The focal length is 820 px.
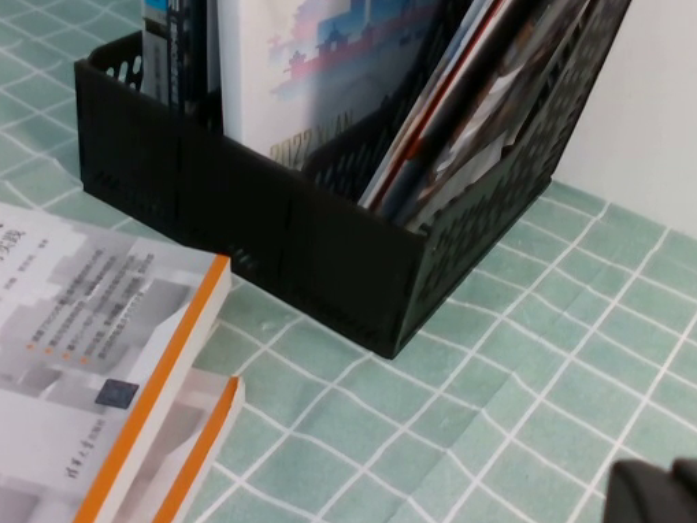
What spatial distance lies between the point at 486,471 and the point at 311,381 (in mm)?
103

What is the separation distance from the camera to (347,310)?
0.467m

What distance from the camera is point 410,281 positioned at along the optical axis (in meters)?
0.434

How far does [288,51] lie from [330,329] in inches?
6.23

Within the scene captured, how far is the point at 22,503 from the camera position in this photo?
0.313 m

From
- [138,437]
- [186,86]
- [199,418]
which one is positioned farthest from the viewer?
[186,86]

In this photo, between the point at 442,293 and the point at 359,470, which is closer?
the point at 359,470

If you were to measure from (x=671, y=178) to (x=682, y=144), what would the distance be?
27mm

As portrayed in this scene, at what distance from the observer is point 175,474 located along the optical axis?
0.378m

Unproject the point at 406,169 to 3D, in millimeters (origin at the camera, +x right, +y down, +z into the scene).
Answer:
(30, -49, 436)

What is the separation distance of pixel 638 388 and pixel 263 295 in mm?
227

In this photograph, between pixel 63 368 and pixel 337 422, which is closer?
pixel 63 368

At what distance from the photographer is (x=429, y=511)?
1.304 feet

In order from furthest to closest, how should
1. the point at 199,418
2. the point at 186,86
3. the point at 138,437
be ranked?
the point at 186,86 > the point at 199,418 > the point at 138,437

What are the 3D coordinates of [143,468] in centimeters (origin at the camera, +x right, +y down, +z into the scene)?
(-9.4, 9.6, 37.7)

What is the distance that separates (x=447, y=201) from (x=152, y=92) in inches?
7.45

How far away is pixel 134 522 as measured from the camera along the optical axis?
1.169 ft

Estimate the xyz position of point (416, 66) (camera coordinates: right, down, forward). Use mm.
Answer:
(46, -131, 561)

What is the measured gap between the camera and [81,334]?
0.379 m

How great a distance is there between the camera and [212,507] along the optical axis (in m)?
0.379

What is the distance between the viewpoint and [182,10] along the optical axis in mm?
445

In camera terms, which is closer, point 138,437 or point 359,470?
point 138,437

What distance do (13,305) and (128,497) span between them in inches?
4.15
